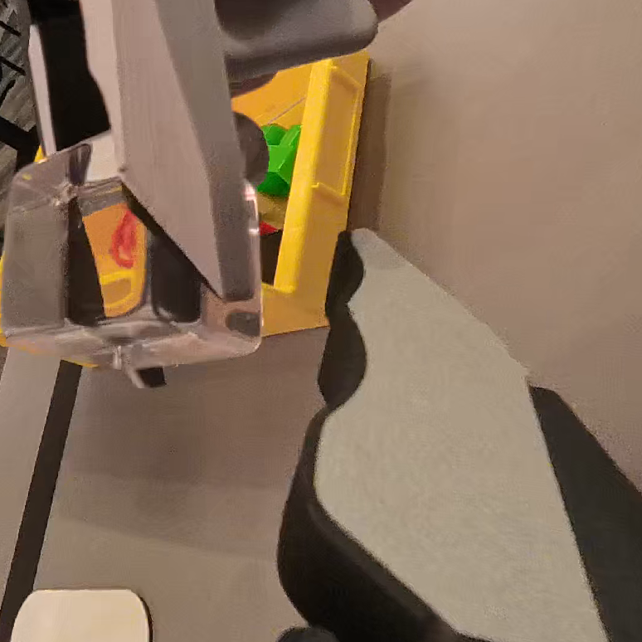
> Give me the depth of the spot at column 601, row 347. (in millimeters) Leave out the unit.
283
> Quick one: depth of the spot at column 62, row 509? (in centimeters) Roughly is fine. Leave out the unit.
49
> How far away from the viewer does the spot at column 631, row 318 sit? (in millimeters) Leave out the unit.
281
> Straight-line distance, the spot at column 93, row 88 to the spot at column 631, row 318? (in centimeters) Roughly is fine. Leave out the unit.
21
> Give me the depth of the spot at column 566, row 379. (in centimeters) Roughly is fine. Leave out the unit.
29
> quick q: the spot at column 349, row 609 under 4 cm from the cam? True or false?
False
